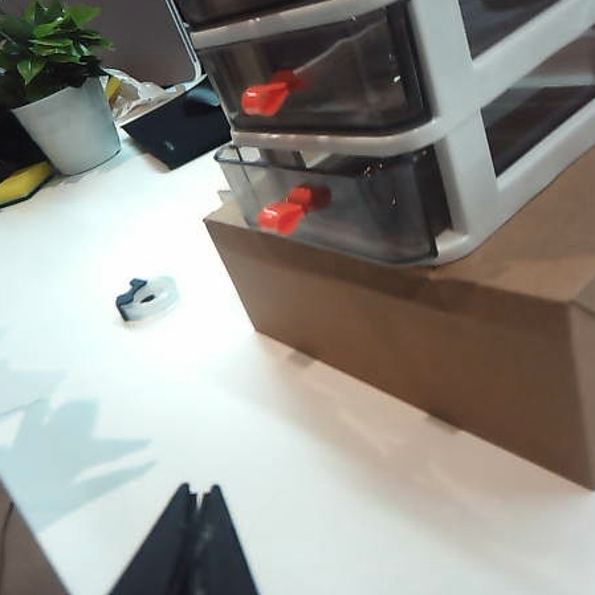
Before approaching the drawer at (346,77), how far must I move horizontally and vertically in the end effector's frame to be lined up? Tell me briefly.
Go 3.8 cm to the right and 2.8 cm up.
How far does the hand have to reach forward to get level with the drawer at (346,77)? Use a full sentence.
The forward distance from the fingertips along the gripper's axis to the drawer at (346,77) is 16.4 cm.
